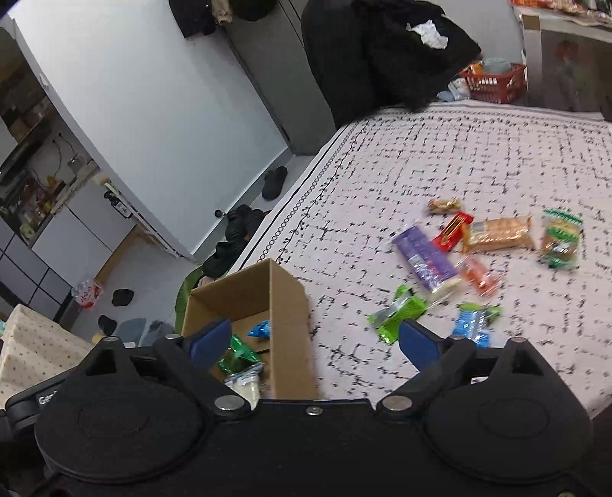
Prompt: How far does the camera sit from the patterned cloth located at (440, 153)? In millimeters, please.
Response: About 464 mm.

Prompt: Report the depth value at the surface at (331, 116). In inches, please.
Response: Depth: 53.4 in.

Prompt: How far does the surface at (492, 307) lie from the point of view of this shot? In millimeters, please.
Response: 257 mm or so.

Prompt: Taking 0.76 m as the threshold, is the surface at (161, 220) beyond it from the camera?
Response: Yes

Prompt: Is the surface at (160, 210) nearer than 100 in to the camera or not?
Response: Yes

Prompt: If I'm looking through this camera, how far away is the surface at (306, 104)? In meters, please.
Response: Roughly 1.365 m from the viewpoint.

